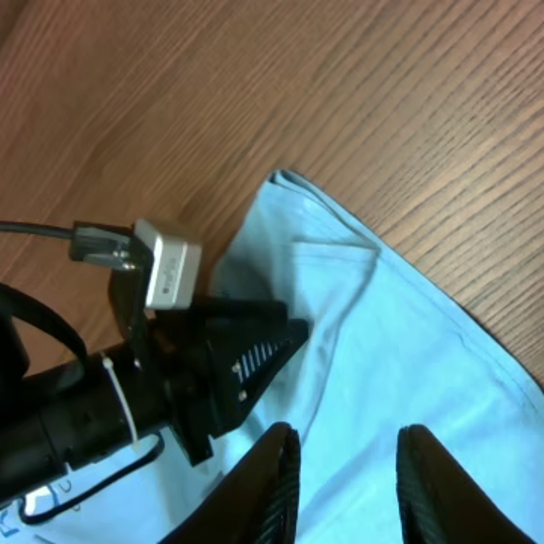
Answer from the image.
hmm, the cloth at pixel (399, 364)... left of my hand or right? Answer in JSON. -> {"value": "right"}
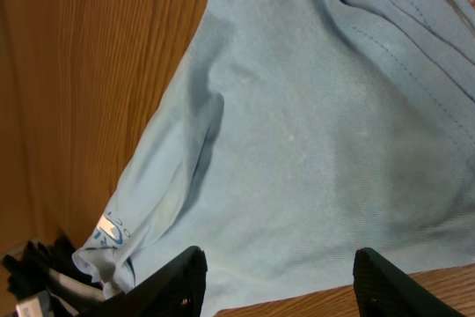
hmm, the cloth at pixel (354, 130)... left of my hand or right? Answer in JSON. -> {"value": "right"}
